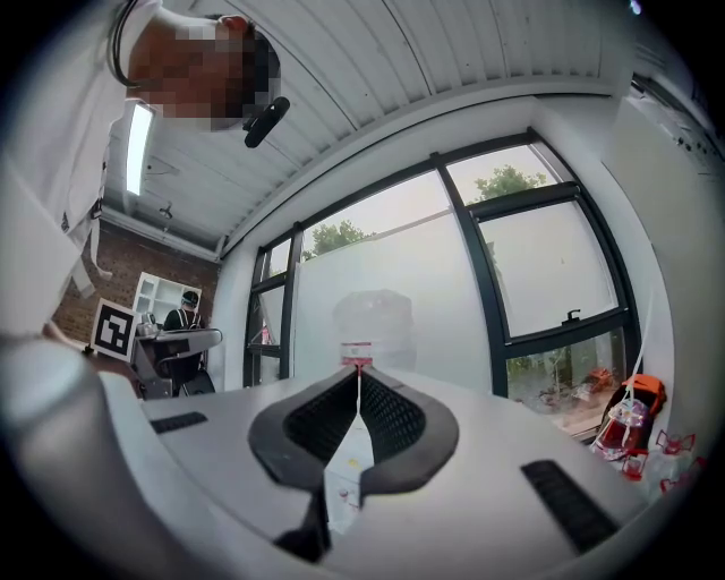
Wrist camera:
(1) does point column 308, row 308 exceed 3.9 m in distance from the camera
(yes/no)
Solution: no
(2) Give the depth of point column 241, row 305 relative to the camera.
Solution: 2.05 m
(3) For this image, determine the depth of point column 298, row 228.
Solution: 1.96 m
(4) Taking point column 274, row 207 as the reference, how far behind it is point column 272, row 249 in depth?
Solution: 0.55 m
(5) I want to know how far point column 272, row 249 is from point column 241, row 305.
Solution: 0.92 m
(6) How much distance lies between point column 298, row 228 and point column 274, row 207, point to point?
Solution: 0.38 m
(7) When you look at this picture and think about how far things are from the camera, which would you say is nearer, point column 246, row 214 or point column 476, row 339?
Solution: point column 476, row 339
